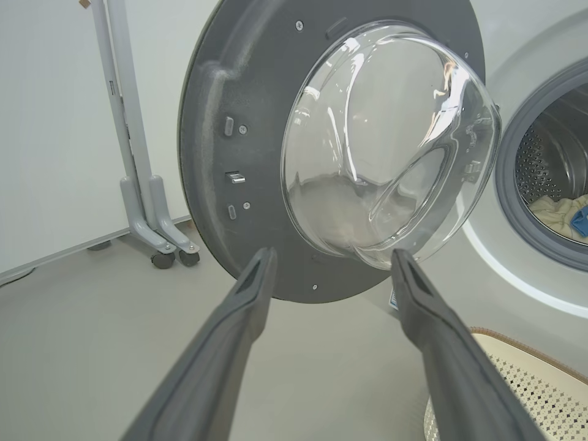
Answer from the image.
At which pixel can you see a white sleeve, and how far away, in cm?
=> I don't see the white sleeve anywhere in the frame.
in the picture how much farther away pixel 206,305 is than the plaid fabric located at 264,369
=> I can't tell, because I don't see any plaid fabric.
Locate the washing machine door and estimate the distance from the camera (cm).
=> 217,154, 27.9 cm
camera to pixel 157,364 distance pls
=> roughly 68.3 cm
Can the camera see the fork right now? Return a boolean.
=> false
